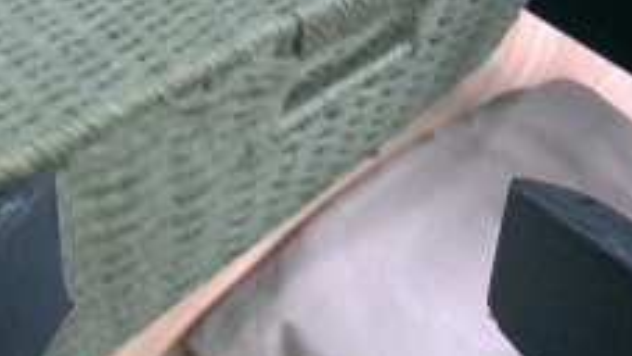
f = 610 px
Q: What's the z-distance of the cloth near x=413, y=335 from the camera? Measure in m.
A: Depth: 0.22 m.
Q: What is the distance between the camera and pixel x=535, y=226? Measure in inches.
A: 4 in from the camera.
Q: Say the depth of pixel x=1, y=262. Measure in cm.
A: I'd estimate 7 cm.
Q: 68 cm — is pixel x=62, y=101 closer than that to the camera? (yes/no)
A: Yes
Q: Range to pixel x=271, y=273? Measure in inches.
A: Pixel x=271, y=273 sits about 9 in away.
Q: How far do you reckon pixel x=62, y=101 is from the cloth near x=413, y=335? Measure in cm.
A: Around 19 cm, point to point.
